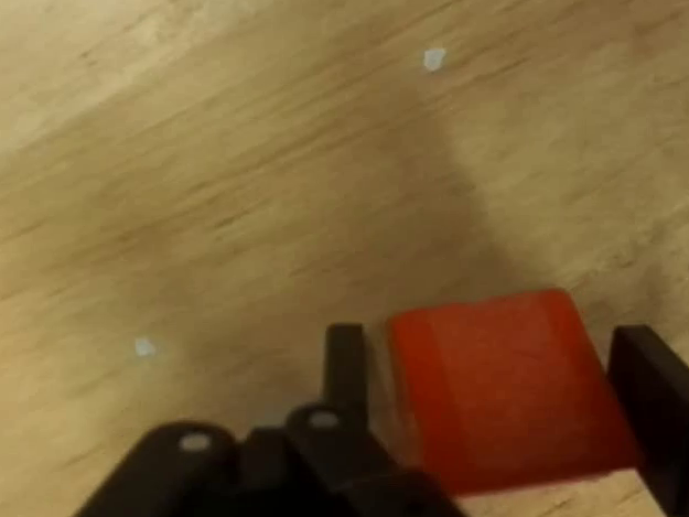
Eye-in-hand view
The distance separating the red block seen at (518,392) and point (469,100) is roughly 2.4 inches.
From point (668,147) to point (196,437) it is 4.6 inches.
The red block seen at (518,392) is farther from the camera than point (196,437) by 1.6 inches.
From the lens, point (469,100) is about 6.6 inches away.
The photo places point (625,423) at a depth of 5.9 inches.
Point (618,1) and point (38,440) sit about 6.0 inches from each other.
